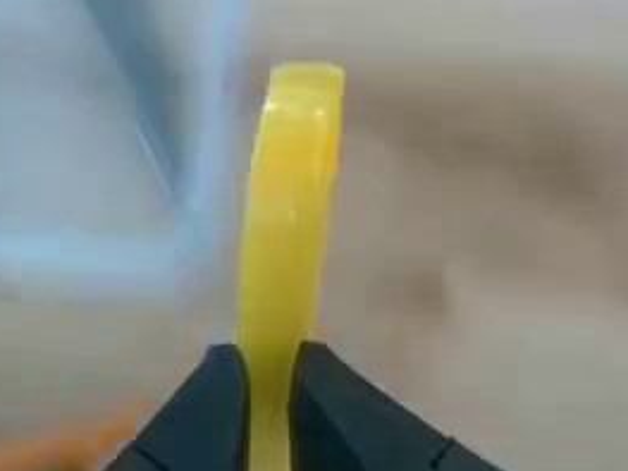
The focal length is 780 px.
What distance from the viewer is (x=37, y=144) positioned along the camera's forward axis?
9.06 inches

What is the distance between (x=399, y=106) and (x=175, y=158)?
6.5 cm

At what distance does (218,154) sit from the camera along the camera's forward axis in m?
0.221

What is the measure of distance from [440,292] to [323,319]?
31 millimetres

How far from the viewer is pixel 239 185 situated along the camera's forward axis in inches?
8.63

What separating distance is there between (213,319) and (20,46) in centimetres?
10.6

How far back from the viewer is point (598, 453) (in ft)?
0.650

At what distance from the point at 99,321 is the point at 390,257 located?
0.278 feet

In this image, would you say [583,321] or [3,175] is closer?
[583,321]

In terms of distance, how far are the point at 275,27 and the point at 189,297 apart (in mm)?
81

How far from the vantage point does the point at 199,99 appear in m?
0.224

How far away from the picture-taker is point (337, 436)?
8.0cm

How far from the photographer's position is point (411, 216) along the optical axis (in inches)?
8.33

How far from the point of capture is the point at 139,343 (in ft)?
0.713

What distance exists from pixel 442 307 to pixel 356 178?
0.135ft

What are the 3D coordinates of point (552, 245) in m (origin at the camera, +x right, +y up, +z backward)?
(0.060, -0.003, -0.206)

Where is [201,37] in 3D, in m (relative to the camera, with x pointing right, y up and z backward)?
(-0.033, 0.058, -0.227)

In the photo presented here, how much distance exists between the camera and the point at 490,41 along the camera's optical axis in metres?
0.215

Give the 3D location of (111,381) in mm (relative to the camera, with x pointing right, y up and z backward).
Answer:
(-58, -42, -217)

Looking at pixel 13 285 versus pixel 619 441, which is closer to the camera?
pixel 619 441
